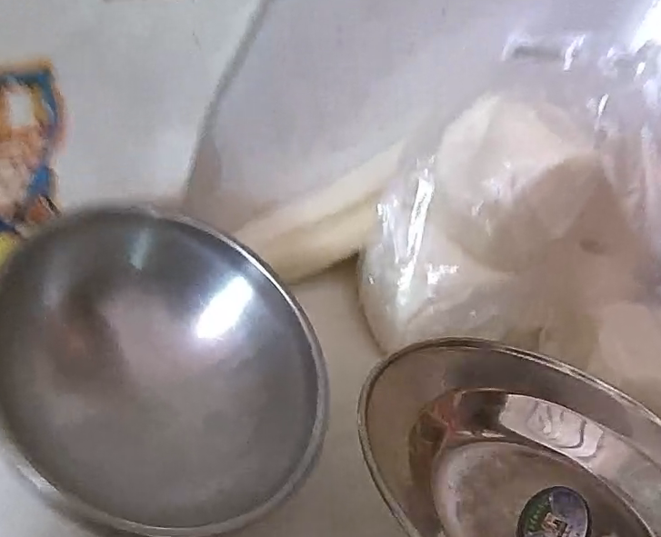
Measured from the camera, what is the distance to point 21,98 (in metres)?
0.200

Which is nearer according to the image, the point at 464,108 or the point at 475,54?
the point at 464,108

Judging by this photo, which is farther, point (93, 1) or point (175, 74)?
point (175, 74)

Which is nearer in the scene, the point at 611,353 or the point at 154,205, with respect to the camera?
the point at 154,205

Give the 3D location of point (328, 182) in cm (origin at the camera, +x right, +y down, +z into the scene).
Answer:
(-0.2, -4.4, 34.5)

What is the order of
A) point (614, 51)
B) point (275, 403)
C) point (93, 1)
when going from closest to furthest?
point (93, 1)
point (275, 403)
point (614, 51)

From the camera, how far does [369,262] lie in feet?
1.083

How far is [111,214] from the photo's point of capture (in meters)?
0.238

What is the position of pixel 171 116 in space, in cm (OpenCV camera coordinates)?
(-6.2, -5.9, 25.2)

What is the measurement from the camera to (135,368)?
0.233 metres

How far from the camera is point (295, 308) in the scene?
0.843 ft

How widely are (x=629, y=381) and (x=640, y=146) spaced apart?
0.396 ft

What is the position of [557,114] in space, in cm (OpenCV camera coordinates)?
(9.7, -7.1, 28.6)

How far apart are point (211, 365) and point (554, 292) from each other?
0.554ft

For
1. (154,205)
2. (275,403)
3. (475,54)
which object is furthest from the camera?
(475,54)

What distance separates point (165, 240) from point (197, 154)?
0.048 meters

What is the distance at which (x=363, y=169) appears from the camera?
1.158 feet

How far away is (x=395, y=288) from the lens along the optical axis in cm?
31.9

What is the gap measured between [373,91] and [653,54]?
0.440 feet

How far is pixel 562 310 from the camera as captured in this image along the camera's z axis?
320mm

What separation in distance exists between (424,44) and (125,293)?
185 mm

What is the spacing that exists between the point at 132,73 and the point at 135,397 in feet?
0.366

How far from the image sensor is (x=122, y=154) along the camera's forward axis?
248 mm
